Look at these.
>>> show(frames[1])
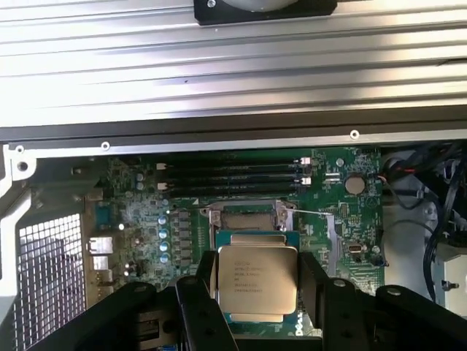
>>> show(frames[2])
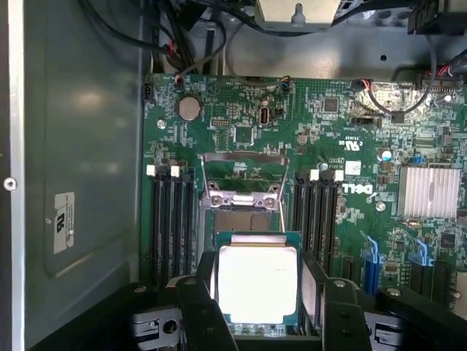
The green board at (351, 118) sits 24.5 cm from the camera.
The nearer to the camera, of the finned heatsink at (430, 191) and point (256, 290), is point (256, 290).
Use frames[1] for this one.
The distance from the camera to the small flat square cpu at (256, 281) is 13.6 cm.
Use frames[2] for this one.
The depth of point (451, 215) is 23.9 cm.
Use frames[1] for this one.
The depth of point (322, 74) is 32.6 cm.
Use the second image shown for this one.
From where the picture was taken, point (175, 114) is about 25.0 cm away.
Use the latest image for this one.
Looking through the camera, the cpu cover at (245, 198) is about 24.6 cm away.
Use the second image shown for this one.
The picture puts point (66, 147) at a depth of 14.9 cm.
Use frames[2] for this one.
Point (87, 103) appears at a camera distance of 16.7 cm.
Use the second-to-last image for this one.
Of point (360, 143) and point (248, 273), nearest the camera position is point (248, 273).
